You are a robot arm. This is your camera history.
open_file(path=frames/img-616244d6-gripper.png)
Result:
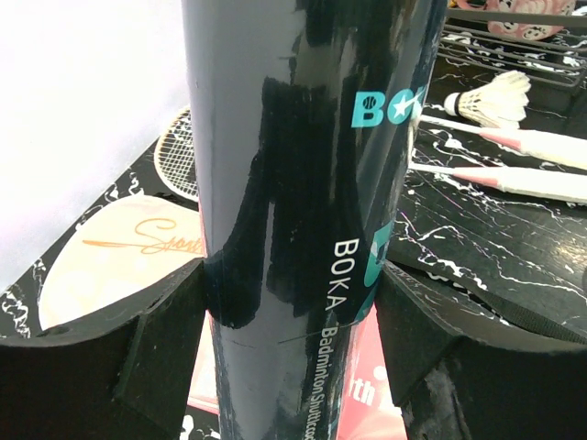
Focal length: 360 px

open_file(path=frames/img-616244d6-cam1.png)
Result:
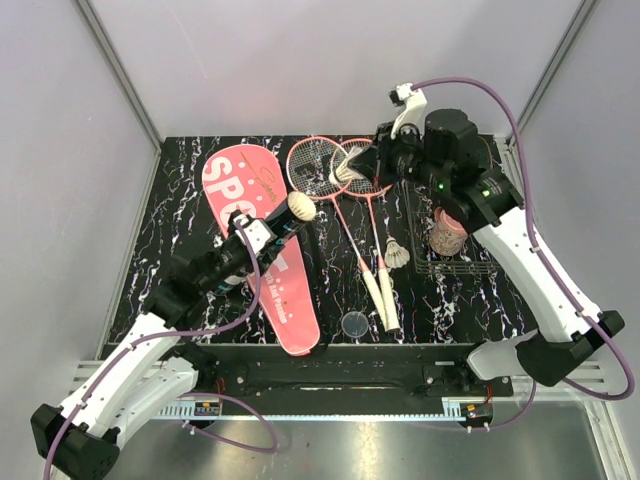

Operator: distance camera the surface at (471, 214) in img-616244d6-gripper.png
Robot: approx. 0.375 metres
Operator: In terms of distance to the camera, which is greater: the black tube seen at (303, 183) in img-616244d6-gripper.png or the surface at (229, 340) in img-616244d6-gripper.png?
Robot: the surface at (229, 340) in img-616244d6-gripper.png
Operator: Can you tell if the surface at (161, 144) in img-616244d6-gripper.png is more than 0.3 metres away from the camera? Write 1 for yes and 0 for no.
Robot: 1
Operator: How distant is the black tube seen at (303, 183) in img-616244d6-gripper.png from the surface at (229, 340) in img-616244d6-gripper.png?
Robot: approx. 0.069 metres
